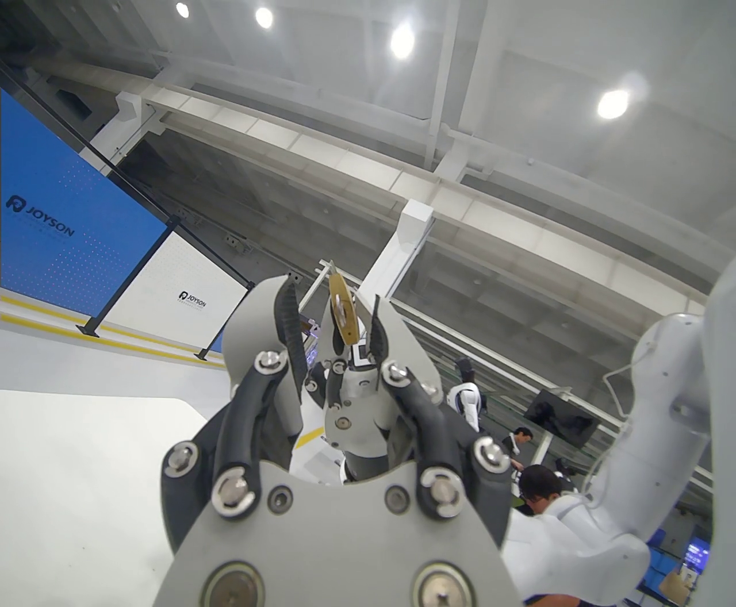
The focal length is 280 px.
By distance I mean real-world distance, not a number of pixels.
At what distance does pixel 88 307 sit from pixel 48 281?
36.0 centimetres

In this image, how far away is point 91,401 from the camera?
0.439 meters

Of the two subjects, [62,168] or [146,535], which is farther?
[62,168]

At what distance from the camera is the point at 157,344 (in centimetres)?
275.4

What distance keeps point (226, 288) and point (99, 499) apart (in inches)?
123.47

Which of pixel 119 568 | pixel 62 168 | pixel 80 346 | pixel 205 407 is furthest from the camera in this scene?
pixel 205 407

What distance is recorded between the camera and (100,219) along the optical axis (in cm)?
176.7

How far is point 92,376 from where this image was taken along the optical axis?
1.584 metres

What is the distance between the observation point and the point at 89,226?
1.727 m

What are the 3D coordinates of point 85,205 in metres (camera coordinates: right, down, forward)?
(-1.678, -0.650, 1.652)

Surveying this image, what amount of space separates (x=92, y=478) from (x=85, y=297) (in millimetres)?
2301

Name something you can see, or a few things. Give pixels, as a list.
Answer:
- padlock (342,314)

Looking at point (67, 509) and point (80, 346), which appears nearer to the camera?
point (67, 509)

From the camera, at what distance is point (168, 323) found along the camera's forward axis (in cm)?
271.6

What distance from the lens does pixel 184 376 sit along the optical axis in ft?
8.318

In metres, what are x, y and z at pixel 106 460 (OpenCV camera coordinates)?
(-0.331, 0.211, 0.353)

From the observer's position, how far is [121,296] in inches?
84.97

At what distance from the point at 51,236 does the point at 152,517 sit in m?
2.134
